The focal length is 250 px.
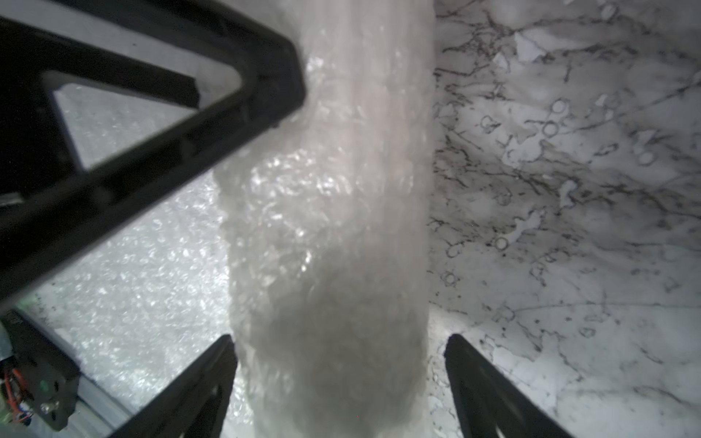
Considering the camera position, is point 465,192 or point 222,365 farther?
point 465,192

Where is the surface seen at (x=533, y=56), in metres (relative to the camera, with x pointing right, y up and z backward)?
(0.076, 0.058, -0.097)

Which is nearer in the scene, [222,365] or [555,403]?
[222,365]

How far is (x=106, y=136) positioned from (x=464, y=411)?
0.25 meters

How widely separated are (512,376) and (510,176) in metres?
0.09

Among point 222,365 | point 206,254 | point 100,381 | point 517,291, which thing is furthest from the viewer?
point 100,381

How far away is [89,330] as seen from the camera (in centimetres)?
20.2

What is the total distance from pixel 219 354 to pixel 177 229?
106mm

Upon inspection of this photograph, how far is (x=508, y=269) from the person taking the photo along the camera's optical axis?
109 millimetres

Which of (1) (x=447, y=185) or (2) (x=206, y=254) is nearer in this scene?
(1) (x=447, y=185)

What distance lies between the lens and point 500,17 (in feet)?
0.32

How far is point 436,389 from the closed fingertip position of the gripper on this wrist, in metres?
0.07

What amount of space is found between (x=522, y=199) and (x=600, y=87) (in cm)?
4.6

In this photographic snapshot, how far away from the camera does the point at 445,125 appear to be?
10.9 cm

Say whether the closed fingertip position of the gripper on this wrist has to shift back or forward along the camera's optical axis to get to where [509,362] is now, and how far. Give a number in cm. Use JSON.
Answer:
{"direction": "forward", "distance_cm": 1.9}

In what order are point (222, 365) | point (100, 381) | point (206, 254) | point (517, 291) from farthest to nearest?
1. point (100, 381)
2. point (206, 254)
3. point (517, 291)
4. point (222, 365)

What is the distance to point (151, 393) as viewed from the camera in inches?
7.49

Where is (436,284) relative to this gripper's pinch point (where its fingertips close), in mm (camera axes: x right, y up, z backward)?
(45, 18, -24)

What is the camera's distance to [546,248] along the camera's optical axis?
0.10 metres

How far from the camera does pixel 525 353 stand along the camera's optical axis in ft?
0.37

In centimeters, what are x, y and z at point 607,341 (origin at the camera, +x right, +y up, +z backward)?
(11.1, -5.0, -10.2)

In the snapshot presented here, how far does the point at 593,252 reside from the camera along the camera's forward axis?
100mm

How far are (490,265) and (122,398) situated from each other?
0.952 feet

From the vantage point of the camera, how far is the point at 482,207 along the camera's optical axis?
0.357ft

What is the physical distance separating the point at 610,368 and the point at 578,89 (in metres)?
0.11

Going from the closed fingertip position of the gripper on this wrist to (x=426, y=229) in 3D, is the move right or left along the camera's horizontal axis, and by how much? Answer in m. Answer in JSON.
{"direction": "right", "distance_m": 0.039}

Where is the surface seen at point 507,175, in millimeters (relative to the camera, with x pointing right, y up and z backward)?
(71, 15, -105)
